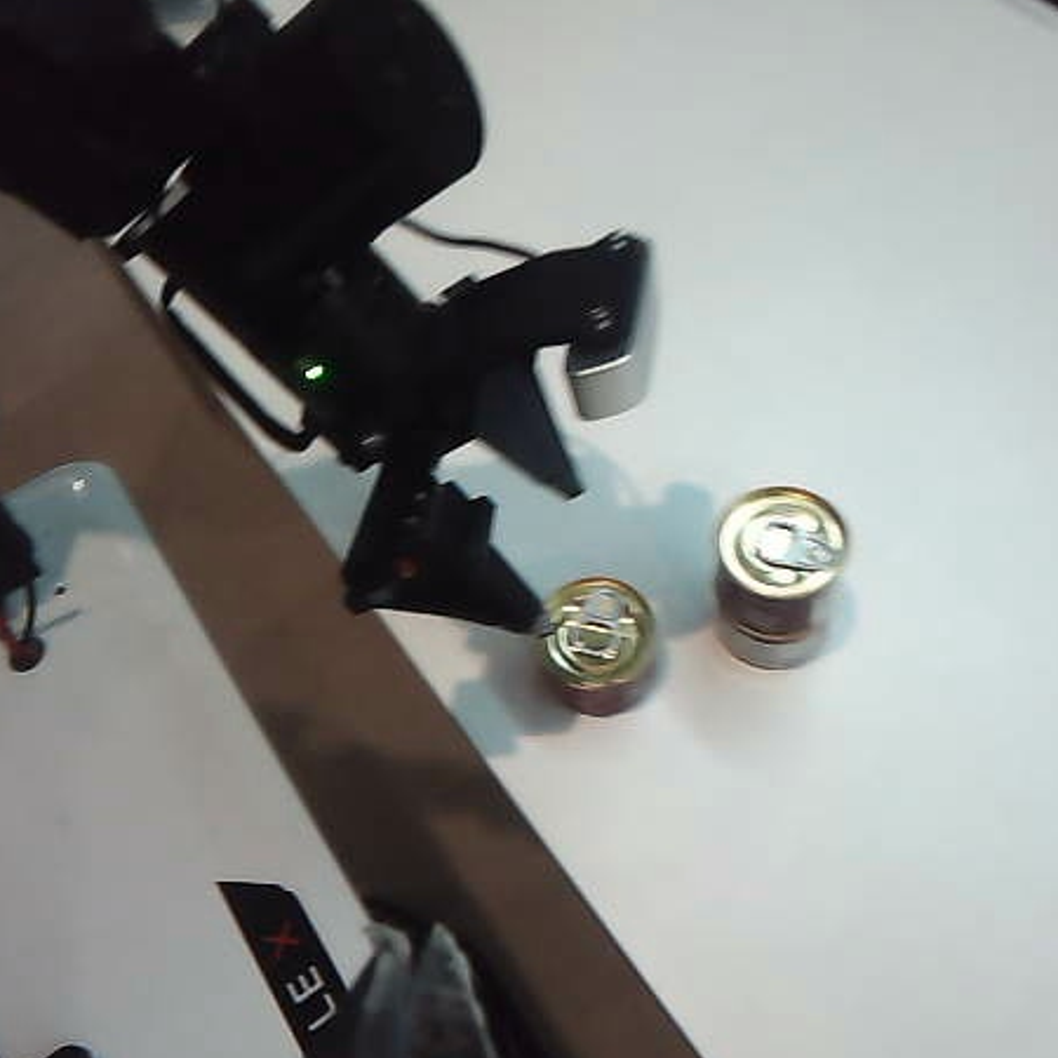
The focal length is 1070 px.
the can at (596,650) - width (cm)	5.1
